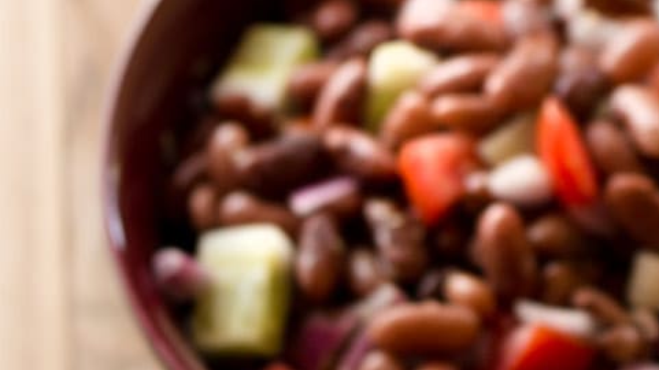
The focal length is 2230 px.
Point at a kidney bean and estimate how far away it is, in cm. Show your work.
Position in the image: (425, 328)
Endpoints: (369, 329), (478, 326)
Apparent span = √((478 - 369)² + (329 - 326)²) = 109 px
Actual span ≈ 1.6 cm
Depth = focal length × actual span / apparent span = 2230 × 1.6 / 109 = 32.7 cm
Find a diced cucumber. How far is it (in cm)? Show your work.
Position in the image: (244, 291)
Endpoints: (233, 354), (255, 225)
Apparent span = √((255 - 233)² + (354 - 225)²) = 131 px
Actual span ≈ 1.9 cm
Depth = focal length × actual span / apparent span = 2230 × 1.9 / 131 = 32.3 cm
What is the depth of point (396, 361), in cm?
32.1
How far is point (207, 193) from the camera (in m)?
0.344
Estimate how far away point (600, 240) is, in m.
0.336
